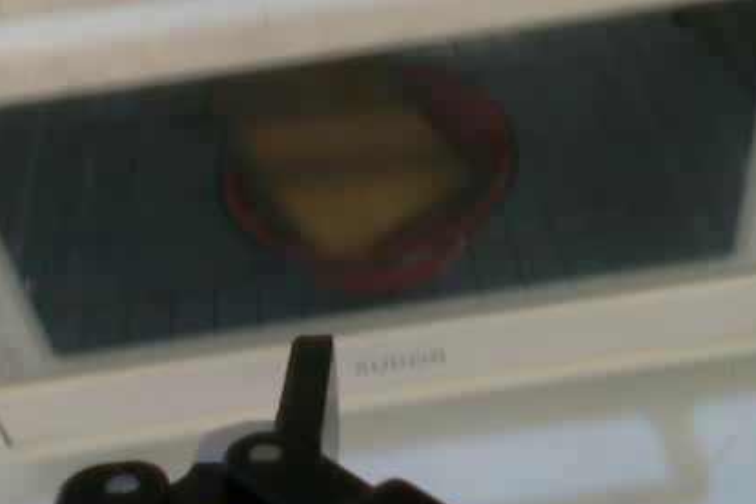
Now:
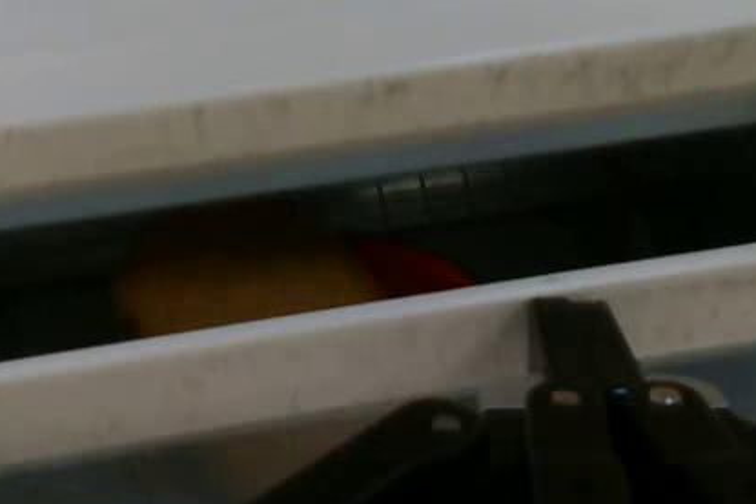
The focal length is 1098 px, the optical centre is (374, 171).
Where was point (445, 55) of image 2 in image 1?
out of view
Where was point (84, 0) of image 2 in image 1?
out of view
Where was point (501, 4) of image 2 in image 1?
out of view
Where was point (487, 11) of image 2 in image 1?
out of view
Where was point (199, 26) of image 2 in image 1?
out of view
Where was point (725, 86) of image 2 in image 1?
out of view
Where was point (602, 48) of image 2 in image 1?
out of view
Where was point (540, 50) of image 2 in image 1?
out of view
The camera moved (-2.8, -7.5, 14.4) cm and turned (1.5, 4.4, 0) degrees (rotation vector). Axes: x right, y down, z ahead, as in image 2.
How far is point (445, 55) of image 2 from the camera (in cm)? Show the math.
In image 1: out of view, so can't triangulate
Depth by eye ≈ 22.1 cm
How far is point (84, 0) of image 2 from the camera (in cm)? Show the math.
In image 1: out of view, so can't triangulate
Depth by eye ≈ 24.4 cm
